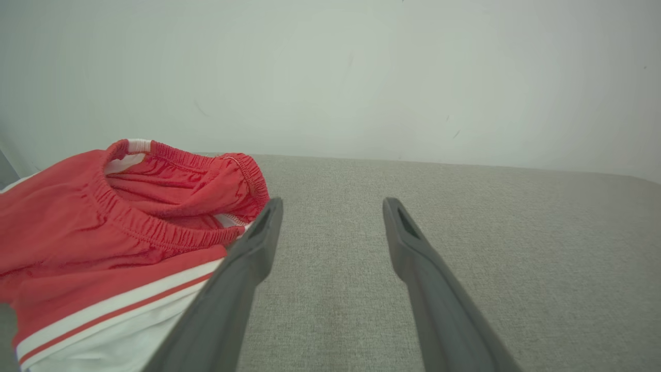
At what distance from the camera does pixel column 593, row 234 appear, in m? 0.281 m.
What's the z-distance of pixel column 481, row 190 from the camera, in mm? 347 mm.
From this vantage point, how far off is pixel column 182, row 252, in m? 0.189 m.
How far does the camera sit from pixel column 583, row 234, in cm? 27.9 cm.
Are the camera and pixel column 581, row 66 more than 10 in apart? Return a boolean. True
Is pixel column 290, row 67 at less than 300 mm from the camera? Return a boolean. False
